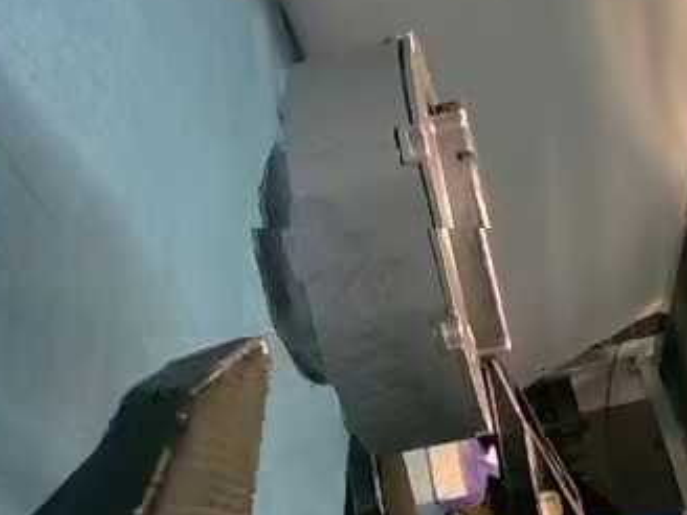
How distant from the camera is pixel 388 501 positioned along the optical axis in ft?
0.629

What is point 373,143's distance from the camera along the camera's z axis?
0.409 ft

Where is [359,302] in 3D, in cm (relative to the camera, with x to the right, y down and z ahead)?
(0.3, 0.7, 12.6)

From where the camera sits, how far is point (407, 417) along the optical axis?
5.44 inches

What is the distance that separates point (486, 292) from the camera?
0.469 ft

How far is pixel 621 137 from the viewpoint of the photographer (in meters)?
0.821

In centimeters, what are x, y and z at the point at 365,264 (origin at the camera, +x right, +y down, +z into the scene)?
(0.3, 0.1, 12.4)

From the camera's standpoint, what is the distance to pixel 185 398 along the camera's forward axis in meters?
0.085

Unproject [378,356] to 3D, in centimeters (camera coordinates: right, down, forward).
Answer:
(0.6, 1.6, 13.0)

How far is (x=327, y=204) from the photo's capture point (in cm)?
12.3

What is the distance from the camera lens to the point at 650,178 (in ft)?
2.862

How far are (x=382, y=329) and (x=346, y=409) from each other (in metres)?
0.018

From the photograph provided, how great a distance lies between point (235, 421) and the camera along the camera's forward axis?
0.095 m
